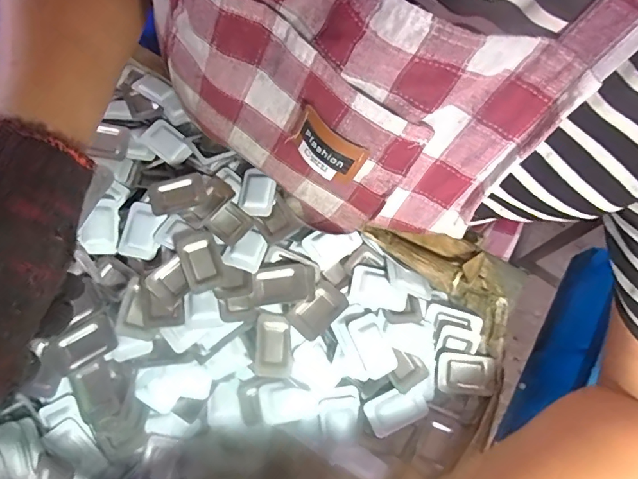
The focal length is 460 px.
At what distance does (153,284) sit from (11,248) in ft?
0.322

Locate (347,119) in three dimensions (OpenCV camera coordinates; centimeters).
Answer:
(1.5, -6.1, 23.3)

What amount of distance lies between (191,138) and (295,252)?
0.426ft

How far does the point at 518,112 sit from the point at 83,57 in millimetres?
264

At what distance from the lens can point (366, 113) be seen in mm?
225

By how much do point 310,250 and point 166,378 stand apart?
0.130m

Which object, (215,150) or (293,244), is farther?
(215,150)

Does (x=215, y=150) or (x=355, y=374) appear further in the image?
(x=215, y=150)

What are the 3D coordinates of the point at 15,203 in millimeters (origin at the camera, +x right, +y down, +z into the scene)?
(-149, -17, 224)

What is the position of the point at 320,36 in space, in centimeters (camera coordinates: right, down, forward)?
(0.1, -9.8, 22.2)

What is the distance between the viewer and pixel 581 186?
0.703 feet

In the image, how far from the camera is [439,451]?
311 millimetres

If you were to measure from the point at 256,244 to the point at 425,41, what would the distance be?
0.182 meters

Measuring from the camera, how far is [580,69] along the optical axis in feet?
0.605

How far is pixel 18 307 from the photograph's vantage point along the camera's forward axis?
228mm

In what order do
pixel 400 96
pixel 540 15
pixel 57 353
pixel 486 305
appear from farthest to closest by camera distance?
pixel 486 305
pixel 57 353
pixel 400 96
pixel 540 15

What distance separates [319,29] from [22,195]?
16.8 centimetres

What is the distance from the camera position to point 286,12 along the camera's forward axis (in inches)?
9.01

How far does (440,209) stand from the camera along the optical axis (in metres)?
0.265

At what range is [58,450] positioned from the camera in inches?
11.35

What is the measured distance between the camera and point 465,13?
0.643 feet

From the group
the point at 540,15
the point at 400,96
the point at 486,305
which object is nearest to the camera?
the point at 540,15

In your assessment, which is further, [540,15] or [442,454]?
[442,454]
